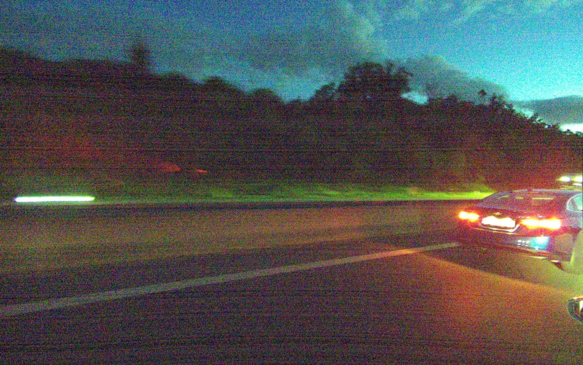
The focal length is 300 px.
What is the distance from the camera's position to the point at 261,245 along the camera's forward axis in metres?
6.64

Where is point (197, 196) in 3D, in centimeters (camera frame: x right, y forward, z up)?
(-752, 2325, -88)

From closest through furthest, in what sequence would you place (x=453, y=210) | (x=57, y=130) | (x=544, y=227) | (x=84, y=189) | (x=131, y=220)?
(x=453, y=210) < (x=544, y=227) < (x=131, y=220) < (x=84, y=189) < (x=57, y=130)

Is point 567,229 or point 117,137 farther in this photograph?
point 117,137

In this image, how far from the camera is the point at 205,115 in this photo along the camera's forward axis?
37599 mm

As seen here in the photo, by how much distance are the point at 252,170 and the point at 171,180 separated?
8304 millimetres

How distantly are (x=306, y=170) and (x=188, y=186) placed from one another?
14.2 m

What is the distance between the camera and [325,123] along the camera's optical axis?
50960 mm

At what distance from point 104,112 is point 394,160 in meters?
39.3

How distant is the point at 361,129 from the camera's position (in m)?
55.6

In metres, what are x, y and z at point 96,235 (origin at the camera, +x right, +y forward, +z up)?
(-3.43, 5.21, -0.84)

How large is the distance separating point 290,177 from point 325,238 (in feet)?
86.4

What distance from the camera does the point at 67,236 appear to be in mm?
5004

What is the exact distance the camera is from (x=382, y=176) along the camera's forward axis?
43.4 m

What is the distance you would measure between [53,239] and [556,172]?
325 feet

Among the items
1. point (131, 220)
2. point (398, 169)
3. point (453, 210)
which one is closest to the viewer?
point (453, 210)

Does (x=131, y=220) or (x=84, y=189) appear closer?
(x=131, y=220)

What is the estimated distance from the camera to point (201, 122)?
1492 inches

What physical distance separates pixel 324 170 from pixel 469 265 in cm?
3252

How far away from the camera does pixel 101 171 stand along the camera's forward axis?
2489 centimetres

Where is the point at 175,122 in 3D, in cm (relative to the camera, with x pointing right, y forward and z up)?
(-1420, 3591, 722)

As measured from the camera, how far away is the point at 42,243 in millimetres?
4821

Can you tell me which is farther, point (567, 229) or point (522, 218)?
point (567, 229)
